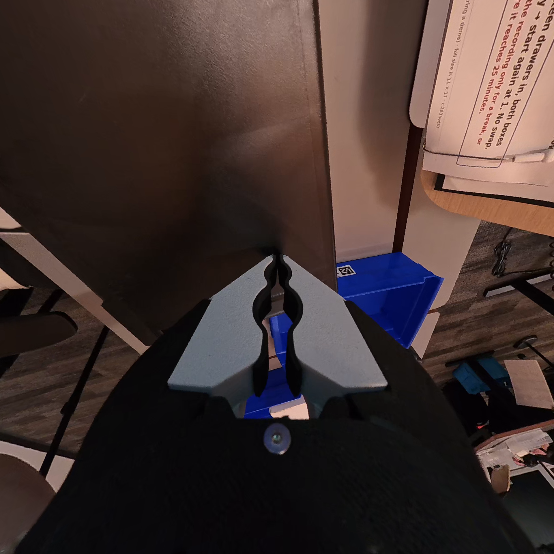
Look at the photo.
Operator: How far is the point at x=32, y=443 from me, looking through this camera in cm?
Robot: The estimated depth of the point at x=32, y=443 from the camera is 219.5 cm.
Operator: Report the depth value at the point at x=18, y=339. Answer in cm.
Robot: The distance between the lens and the point at x=18, y=339 is 46.4 cm.
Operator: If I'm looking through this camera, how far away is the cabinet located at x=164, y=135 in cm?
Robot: Seen from the camera, the cabinet located at x=164, y=135 lies at a depth of 10.1 cm.
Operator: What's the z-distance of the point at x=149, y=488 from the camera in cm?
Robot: The depth of the point at x=149, y=488 is 4.3 cm.
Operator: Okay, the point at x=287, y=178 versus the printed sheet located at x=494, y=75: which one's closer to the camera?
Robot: From the camera's viewpoint, the closer of the point at x=287, y=178 and the printed sheet located at x=494, y=75 is the point at x=287, y=178.
